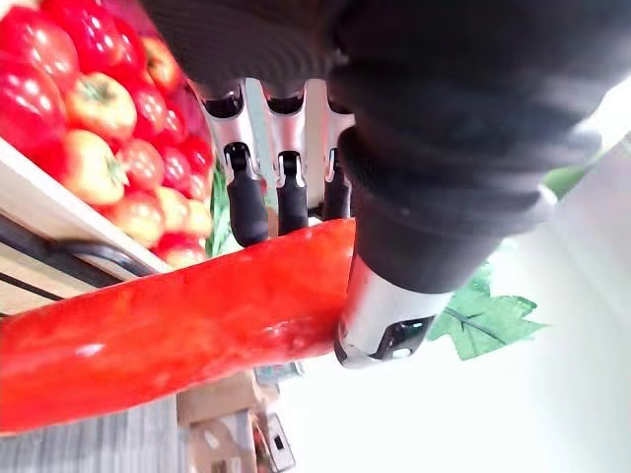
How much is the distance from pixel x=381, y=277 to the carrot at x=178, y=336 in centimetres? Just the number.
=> 8.5
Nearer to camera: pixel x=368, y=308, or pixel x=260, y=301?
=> pixel x=368, y=308
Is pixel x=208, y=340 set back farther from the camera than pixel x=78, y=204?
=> No.
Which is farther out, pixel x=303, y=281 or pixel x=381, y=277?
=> pixel x=303, y=281
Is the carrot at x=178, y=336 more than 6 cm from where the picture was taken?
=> Yes.
